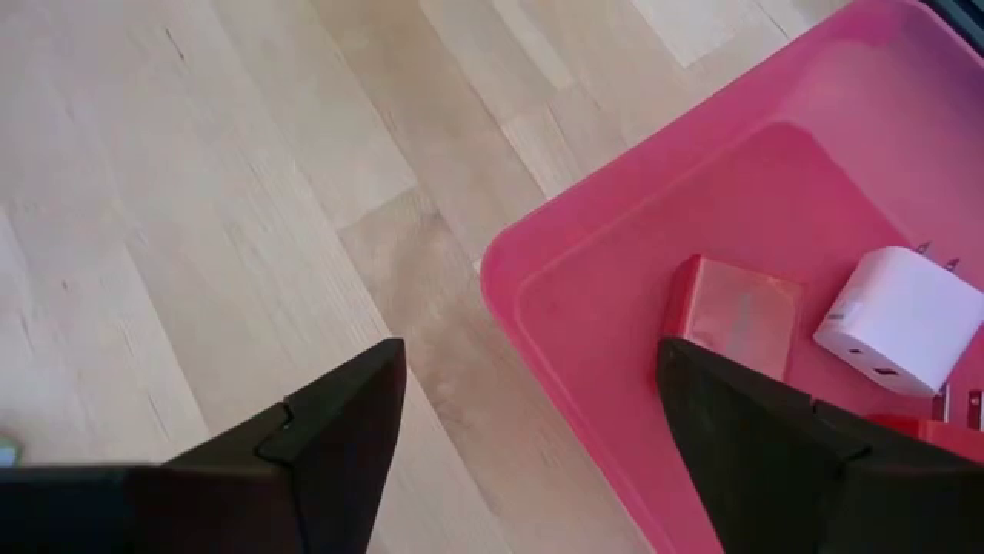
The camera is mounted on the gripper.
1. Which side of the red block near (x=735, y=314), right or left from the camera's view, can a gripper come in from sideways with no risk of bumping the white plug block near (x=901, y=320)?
left
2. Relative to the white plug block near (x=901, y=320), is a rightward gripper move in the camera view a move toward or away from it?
toward
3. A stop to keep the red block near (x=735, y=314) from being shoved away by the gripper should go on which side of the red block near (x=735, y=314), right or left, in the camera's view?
right
